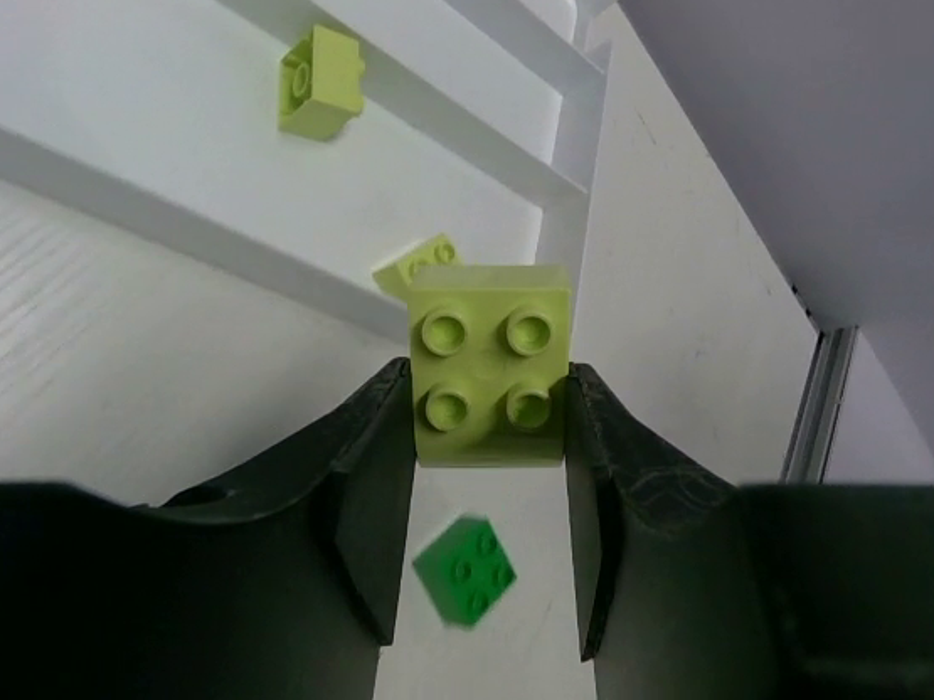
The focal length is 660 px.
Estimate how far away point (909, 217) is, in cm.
53.6
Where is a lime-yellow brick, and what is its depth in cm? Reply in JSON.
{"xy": [490, 369], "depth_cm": 13.4}
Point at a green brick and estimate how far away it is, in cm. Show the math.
Pixel: (463, 569)
Endpoints: (442, 530), (487, 610)
Span in the image = √((487 − 442)² + (610 − 530)²) = 92 px
Real span ≈ 3.7 cm
Distance = focal length × real span / span in the image = 660 × 3.7 / 92 = 26.5 cm
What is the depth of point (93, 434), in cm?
20.6
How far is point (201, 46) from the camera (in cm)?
25.0
